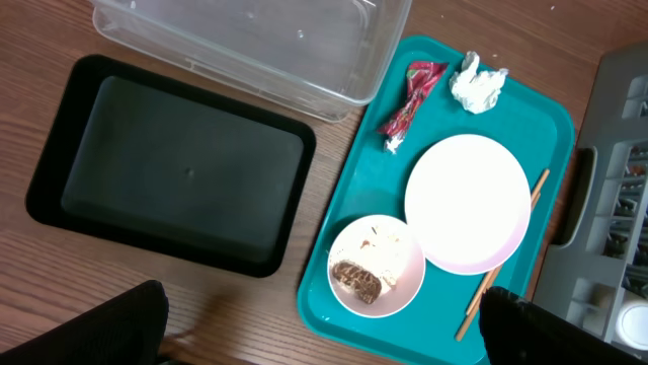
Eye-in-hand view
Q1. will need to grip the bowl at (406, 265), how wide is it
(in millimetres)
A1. About 116 mm.

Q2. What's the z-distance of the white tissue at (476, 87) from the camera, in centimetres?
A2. About 42.8 cm.

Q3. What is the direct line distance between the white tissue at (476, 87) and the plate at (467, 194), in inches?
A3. About 5.6 in.

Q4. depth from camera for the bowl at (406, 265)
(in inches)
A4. About 16.2 in.

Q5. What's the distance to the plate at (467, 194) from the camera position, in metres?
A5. About 0.454 m.

